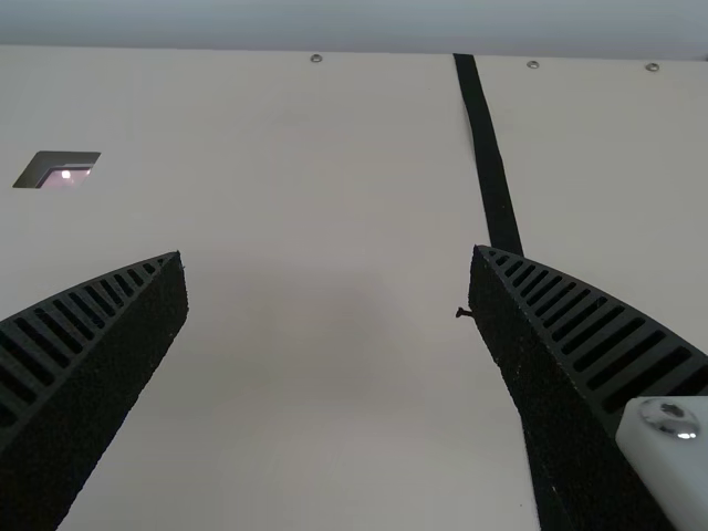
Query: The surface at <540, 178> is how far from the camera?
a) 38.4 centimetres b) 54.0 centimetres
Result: a
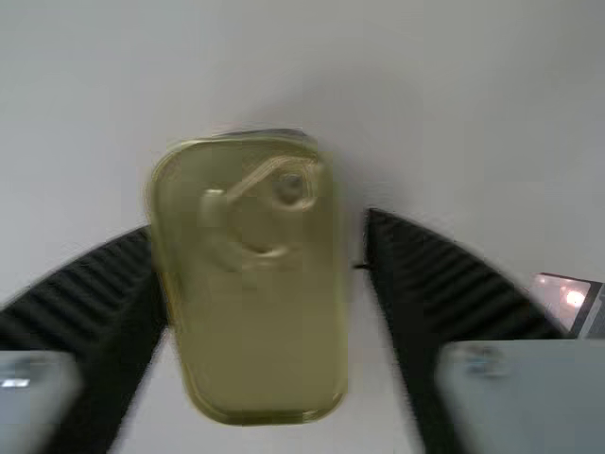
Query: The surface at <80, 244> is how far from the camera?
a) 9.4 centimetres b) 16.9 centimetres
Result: b
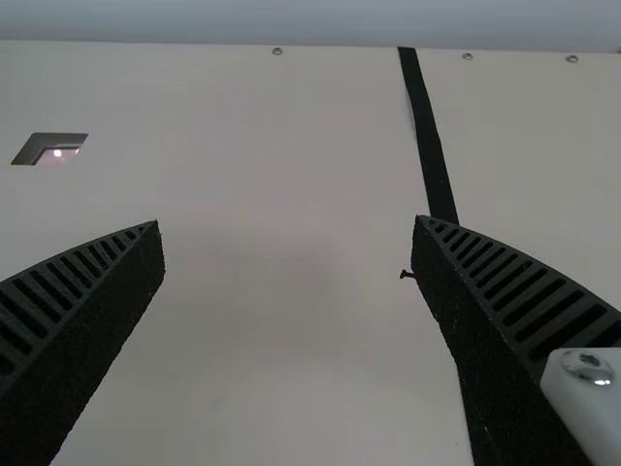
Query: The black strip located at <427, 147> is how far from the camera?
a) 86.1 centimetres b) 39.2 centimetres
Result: b
